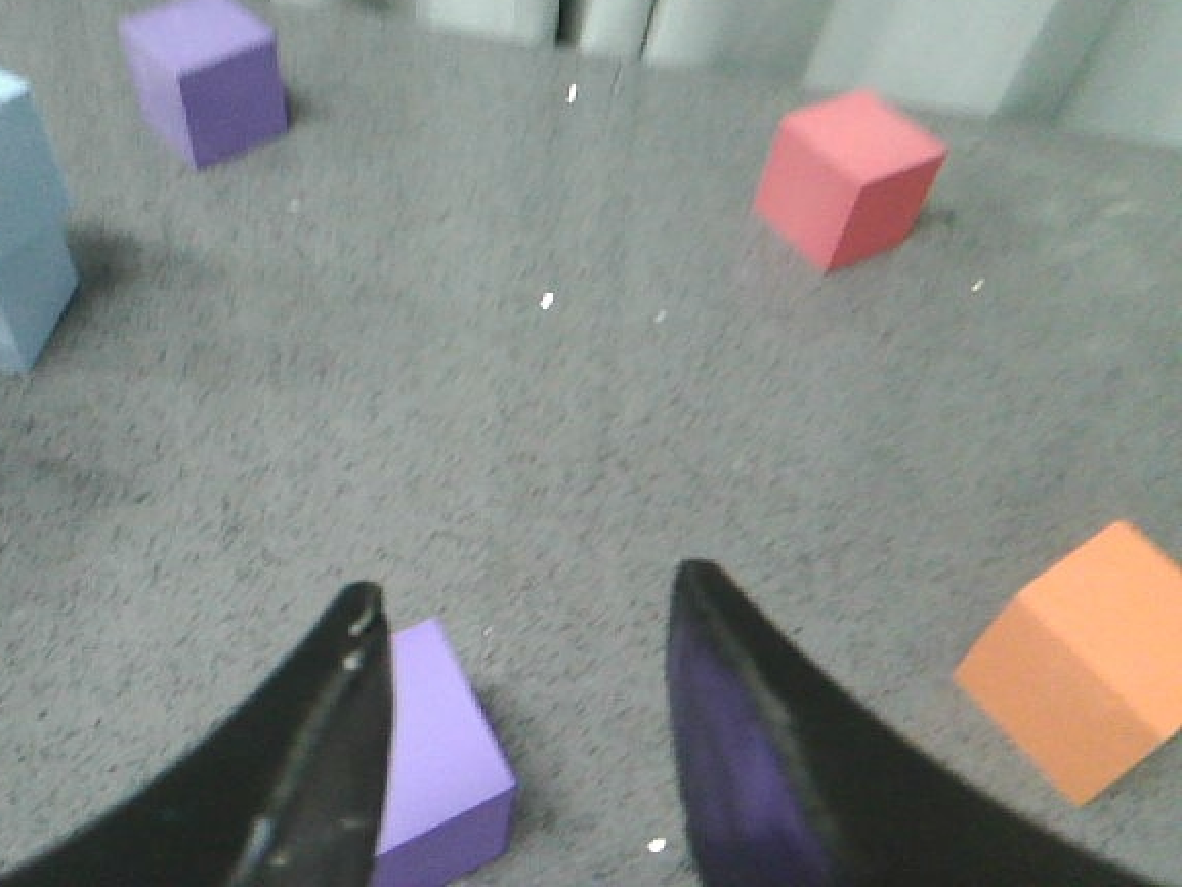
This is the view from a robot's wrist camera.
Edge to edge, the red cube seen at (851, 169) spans 91 millimetres.
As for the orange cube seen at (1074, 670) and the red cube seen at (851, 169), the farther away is the red cube.
